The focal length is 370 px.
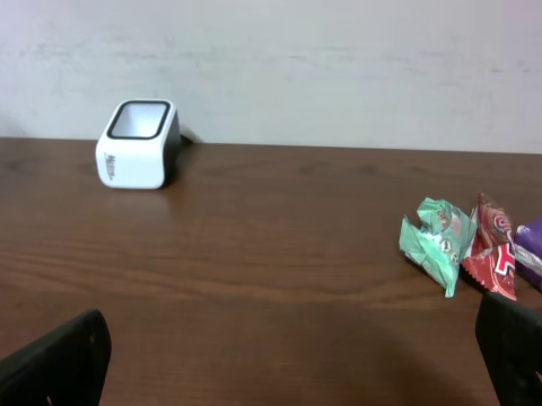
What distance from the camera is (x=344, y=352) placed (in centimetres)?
28.0

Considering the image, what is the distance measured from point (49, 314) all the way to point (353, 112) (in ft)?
1.573

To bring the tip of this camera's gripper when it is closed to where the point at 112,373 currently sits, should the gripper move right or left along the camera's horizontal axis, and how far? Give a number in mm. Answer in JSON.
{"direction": "left", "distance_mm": 117}

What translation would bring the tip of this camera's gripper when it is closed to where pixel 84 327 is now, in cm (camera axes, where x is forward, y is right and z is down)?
(-1.1, -4.5, -0.6)

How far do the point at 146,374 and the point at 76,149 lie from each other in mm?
467

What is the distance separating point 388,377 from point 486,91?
0.474m

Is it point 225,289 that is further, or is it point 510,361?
point 225,289

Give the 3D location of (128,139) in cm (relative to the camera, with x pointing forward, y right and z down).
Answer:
(47.6, -18.3, -8.2)

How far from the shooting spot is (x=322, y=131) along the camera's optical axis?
0.601 meters

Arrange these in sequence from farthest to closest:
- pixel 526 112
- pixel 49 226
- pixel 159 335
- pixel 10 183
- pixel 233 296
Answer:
pixel 526 112
pixel 10 183
pixel 49 226
pixel 233 296
pixel 159 335

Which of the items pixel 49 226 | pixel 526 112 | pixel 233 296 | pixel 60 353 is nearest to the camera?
pixel 60 353

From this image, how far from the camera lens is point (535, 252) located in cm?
30.5

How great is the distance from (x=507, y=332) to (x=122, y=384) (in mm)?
261

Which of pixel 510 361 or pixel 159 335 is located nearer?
pixel 510 361

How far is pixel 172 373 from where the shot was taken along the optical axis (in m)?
0.267

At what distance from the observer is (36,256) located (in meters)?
0.380

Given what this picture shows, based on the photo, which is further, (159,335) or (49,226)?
(49,226)

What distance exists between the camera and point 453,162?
561mm

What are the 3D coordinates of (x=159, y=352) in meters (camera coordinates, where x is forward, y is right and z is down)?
(0.283, -0.085, 0.115)

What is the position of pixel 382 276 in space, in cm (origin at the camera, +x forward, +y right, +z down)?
(34.9, 10.7, 7.1)

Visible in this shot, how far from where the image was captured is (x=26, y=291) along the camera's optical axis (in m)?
0.338

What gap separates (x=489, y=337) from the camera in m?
0.083

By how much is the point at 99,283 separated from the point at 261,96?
0.369m

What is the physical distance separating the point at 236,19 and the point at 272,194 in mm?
262

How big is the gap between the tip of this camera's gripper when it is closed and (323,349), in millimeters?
208

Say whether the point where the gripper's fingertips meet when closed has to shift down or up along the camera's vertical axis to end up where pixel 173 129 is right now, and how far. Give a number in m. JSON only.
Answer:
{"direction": "up", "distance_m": 0.137}

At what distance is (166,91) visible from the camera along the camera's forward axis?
0.592m
